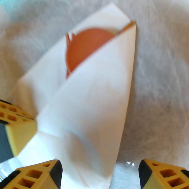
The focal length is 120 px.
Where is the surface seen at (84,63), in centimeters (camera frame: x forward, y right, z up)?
(9.6, -0.8, 2.5)

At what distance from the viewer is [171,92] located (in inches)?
3.49

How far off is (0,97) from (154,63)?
0.632ft

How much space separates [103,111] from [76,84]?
1.13 inches

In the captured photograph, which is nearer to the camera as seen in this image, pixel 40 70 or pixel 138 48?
pixel 138 48

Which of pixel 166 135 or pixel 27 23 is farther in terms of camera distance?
pixel 27 23

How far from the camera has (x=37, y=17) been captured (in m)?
0.118

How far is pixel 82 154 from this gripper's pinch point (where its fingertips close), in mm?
18

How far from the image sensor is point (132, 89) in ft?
0.317

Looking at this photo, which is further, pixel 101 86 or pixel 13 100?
pixel 13 100

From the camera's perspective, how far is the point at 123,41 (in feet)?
0.297

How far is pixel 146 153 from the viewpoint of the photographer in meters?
0.095

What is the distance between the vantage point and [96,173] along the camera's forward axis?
9.2 centimetres

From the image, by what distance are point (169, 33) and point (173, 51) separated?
1.8 cm

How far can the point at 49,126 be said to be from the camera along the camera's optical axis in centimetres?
10.7

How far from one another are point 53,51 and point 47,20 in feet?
0.150

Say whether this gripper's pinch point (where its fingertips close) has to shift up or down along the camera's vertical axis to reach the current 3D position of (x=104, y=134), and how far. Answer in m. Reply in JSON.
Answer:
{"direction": "up", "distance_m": 0.025}

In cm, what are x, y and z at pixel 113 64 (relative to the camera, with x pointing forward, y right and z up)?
(9.2, 1.4, 2.3)

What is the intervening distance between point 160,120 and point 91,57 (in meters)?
0.077

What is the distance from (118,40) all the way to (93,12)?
0.044 metres

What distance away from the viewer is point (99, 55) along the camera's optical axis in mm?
94

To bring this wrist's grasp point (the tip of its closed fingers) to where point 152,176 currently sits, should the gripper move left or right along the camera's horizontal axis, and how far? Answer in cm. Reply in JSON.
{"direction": "right", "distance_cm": 3.2}

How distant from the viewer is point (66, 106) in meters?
0.096

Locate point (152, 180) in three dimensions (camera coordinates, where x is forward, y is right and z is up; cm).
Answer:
(5.7, 3.7, -5.4)

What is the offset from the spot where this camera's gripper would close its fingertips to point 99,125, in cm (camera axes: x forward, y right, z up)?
(0.2, -0.1, 3.1)
